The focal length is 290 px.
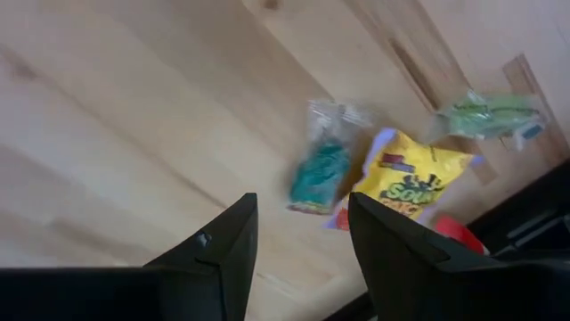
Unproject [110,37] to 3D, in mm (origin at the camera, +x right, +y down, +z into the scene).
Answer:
(-79, -56, 133)

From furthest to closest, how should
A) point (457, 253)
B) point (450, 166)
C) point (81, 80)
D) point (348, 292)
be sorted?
1. point (348, 292)
2. point (450, 166)
3. point (81, 80)
4. point (457, 253)

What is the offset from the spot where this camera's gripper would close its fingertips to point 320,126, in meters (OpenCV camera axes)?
(0.010, -0.037, 0.054)

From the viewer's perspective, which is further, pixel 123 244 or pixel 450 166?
pixel 123 244

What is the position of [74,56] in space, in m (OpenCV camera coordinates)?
(-0.098, -0.048, 0.135)

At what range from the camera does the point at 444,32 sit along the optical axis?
0.470ft

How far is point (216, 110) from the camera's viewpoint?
15.4 cm

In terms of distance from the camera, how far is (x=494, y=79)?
0.158m

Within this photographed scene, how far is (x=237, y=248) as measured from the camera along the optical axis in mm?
69

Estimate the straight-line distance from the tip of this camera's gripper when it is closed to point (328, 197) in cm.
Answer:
6.9

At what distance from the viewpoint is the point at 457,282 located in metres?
0.054

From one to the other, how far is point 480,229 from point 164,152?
0.220 metres

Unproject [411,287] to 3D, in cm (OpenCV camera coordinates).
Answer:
(3.0, 3.1, 6.9)

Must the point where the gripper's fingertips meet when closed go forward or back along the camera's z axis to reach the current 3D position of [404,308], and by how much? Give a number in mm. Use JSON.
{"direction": "back", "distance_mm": 38}

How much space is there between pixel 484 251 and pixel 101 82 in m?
0.255

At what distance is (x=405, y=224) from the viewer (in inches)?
3.16

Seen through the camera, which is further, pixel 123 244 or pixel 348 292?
pixel 348 292

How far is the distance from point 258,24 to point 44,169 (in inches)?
5.67

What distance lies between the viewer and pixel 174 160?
0.167 metres

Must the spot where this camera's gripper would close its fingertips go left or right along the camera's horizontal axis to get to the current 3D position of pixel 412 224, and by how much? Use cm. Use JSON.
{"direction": "right", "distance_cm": 2.5}

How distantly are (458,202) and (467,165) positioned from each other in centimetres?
3.1

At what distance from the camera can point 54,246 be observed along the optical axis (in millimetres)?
191

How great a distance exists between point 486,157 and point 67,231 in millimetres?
273

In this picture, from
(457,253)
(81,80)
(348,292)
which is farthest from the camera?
(348,292)

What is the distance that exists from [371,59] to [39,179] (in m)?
0.196

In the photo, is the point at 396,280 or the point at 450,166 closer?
the point at 396,280

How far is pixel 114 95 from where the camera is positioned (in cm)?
14.6
